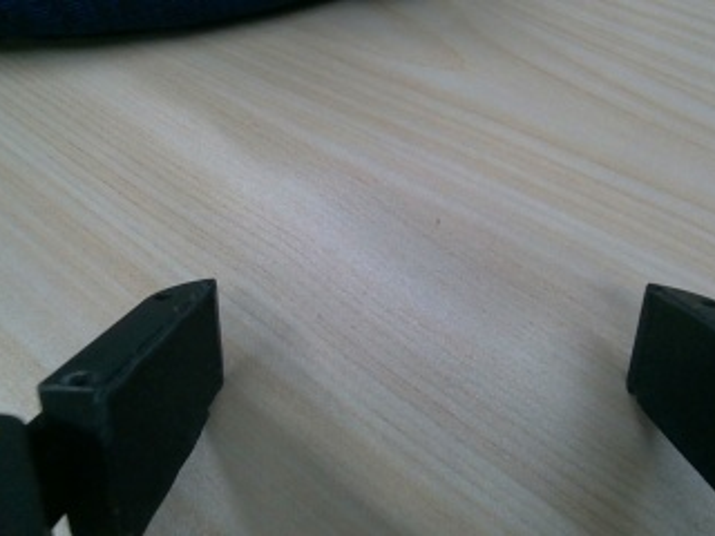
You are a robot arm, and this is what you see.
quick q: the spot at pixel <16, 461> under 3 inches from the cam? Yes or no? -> Yes
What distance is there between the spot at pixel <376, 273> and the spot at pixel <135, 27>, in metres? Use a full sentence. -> In the real scene, the spot at pixel <376, 273> and the spot at pixel <135, 27> are separated by 0.113 metres, point to point.
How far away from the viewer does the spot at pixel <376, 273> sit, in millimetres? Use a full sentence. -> The depth of the spot at pixel <376, 273> is 114 millimetres.
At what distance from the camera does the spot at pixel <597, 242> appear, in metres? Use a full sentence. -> Relative to the camera, the spot at pixel <597, 242> sits at a depth of 0.116 metres.
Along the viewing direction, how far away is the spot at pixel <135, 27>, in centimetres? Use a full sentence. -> The camera sees the spot at pixel <135, 27> at a depth of 15.3 centimetres.
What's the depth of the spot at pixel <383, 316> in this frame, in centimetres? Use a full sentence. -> The distance between the lens and the spot at pixel <383, 316> is 10.9 centimetres.
